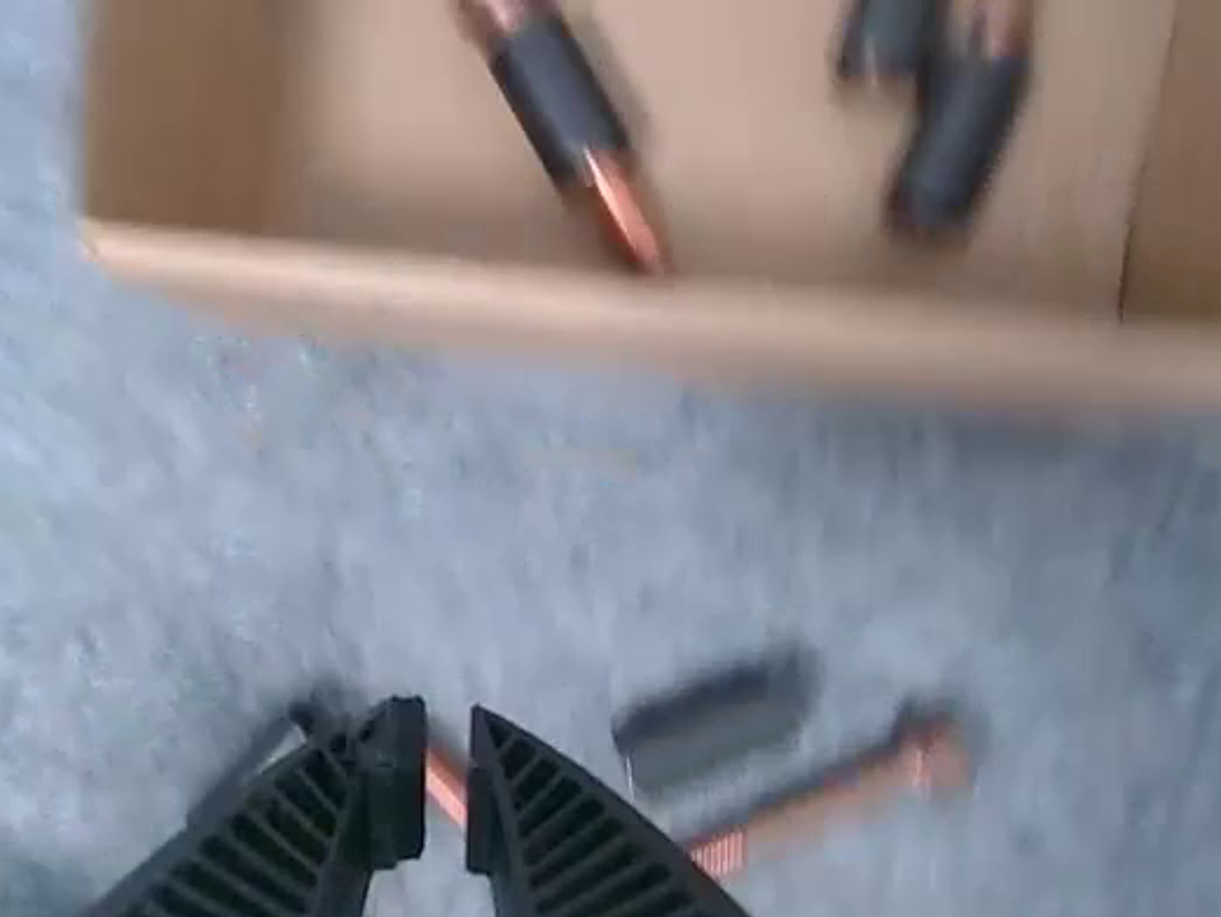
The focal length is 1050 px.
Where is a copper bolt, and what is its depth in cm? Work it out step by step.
Position in the image: (925, 759)
Edge pixels: (697, 840), (962, 741)
Apparent span = sqrt((962 - 697)^2 + (840 - 741)^2) = 283 px
Real span ≈ 5.6 cm
Distance from the camera = focal length * real span / apparent span = 1050 * 5.6 / 283 = 20.8 cm
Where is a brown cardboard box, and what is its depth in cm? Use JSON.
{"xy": [312, 164], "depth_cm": 22.5}
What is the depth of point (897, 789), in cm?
20.8
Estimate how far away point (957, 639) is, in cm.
21.7
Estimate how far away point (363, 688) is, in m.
0.23
